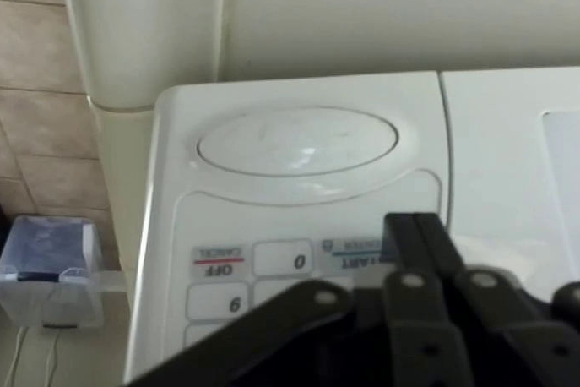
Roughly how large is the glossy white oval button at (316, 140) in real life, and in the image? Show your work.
Real size ~ 6.4 cm
Endpoints: (198, 148), (397, 135)
Apparent size = sqrt((397 - 198)**2 + (148 - 135)**2) = 199 px
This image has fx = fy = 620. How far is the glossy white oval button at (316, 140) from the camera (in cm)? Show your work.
Depth = focal length * real size / apparent size = 620 * 6.4 / 199 = 19.9 cm
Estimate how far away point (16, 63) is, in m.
1.53
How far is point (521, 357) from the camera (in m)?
0.10
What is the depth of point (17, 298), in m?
2.16
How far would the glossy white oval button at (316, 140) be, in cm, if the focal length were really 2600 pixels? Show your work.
Depth = focal length * real size / apparent size = 2600 * 6.4 / 199 = 83.6 cm
